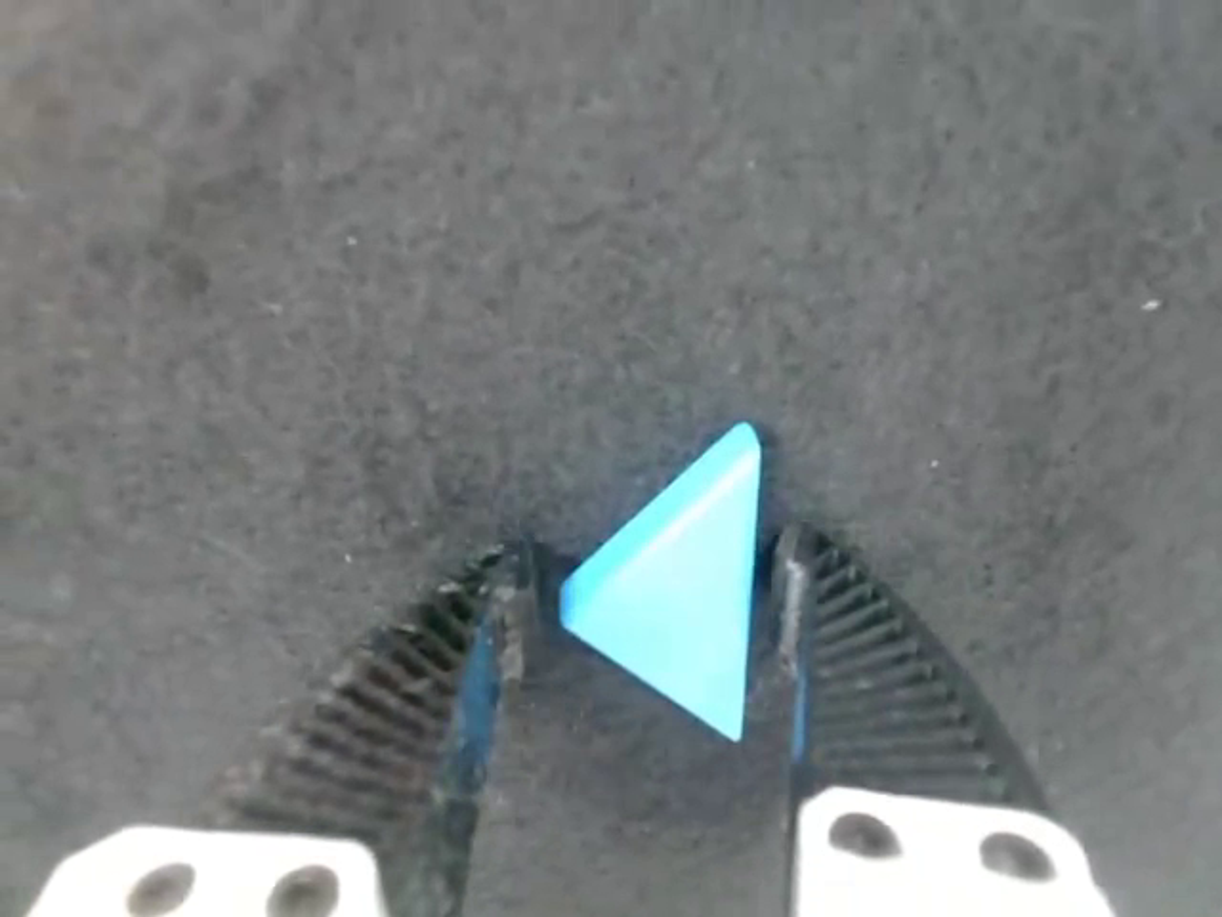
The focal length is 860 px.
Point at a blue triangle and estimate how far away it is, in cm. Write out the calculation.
Position in the image: (673, 583)
Opposite edges: (577, 568), (752, 582)
Apparent span = √((752 - 577)² + (582 - 568)²) = 176 px
Real span ≈ 2.4 cm
Depth = focal length · real span / apparent span = 860 · 2.4 / 176 = 11.7 cm
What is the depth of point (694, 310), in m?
0.11
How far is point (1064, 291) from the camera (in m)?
0.11
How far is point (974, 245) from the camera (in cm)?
10.8
